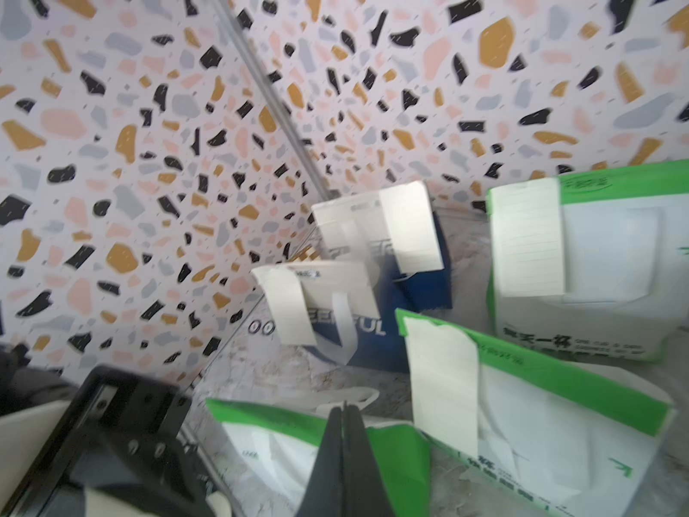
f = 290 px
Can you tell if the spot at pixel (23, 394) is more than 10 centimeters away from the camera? Yes.
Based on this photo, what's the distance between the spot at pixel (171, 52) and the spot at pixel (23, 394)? 70.4 centimeters.
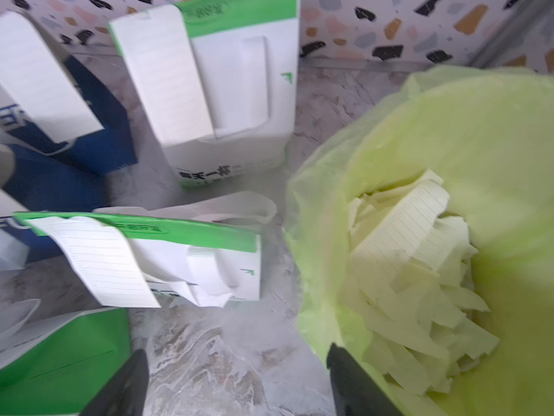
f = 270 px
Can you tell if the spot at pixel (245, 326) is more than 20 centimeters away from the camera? Yes.
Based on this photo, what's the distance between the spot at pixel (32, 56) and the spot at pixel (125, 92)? 27.1 centimeters.
